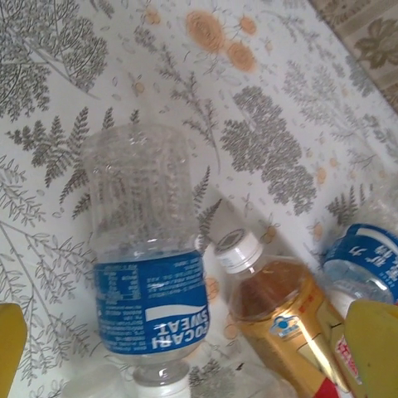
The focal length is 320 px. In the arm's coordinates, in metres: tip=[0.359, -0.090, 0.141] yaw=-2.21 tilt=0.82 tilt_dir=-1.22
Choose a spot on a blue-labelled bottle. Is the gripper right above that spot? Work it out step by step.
Blue-labelled bottle: pixel (147, 286)
Going straight down, the gripper lands at: (101, 296)
Offset right in the image ~ 0.017 m
Offset up in the image ~ 0.005 m
Image right, in the arm's axes = (cos(yaw), sin(yaw)) = (cos(-2.21), sin(-2.21)) = (-0.597, -0.803)
Image up, in the arm's axes = (-sin(yaw), cos(yaw)) = (0.803, -0.597)
Move = offset right * image right + offset up * image up = 0.017 * (-0.597, -0.803) + 0.005 * (0.803, -0.597) = (-0.006, -0.017) m
Goal = tip + move = (0.359, -0.090) + (-0.006, -0.017) = (0.353, -0.107) m
Distance to move = sqrt((-0.006)**2 + (-0.017)**2) = 0.018 m
Lined up (within 0.02 m)? 0.018 < 0.02, so yes
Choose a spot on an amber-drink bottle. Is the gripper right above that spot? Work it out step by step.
Amber-drink bottle: pixel (279, 311)
Going straight down, the gripper lands at: (101, 296)
Offset right in the image ~ 0.109 m
Offset up in the image ~ -0.014 m
Image right, in the arm's axes = (cos(yaw), sin(yaw)) = (cos(-2.21), sin(-2.21)) = (-0.597, -0.803)
Image up, in the arm's axes = (-sin(yaw), cos(yaw)) = (0.803, -0.597)
Move = offset right * image right + offset up * image up = 0.109 * (-0.597, -0.803) + (-0.014) * (0.803, -0.597) = (-0.076, -0.079) m
Goal = tip + move = (0.359, -0.090) + (-0.076, -0.079) = (0.283, -0.169) m
Distance to move = sqrt((-0.076)**2 + (-0.079)**2) = 0.110 m
Lined up (within 0.02 m)? 0.110 >= 0.02, so no
